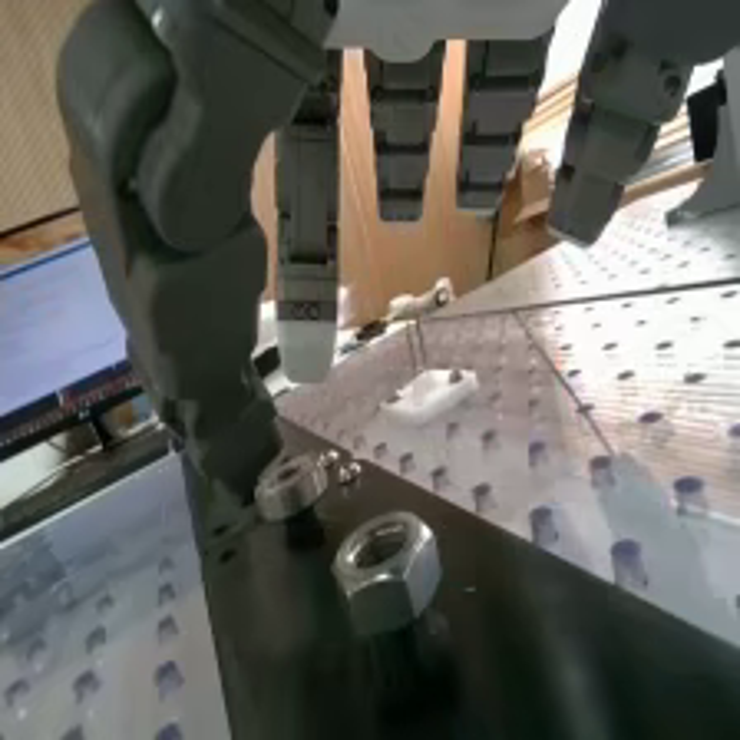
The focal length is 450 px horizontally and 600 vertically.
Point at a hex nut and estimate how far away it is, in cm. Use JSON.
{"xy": [388, 573], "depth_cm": 7.9}
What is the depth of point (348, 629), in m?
0.10
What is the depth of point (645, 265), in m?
0.30
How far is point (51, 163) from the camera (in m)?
2.26
